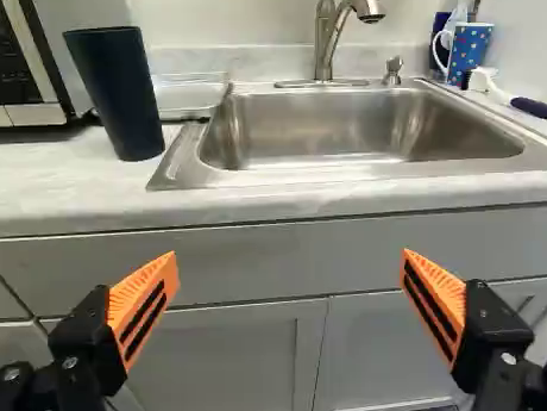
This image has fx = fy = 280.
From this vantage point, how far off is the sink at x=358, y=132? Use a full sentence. The sink at x=358, y=132 has a depth from the camera of 76.7 cm.
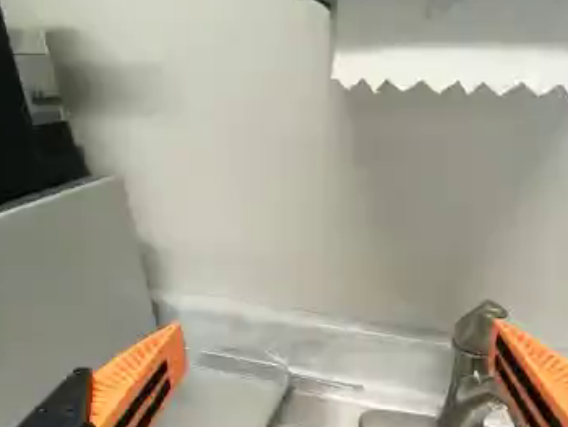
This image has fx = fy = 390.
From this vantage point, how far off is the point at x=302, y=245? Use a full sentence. The point at x=302, y=245 has a depth from the camera of 57.5 cm.
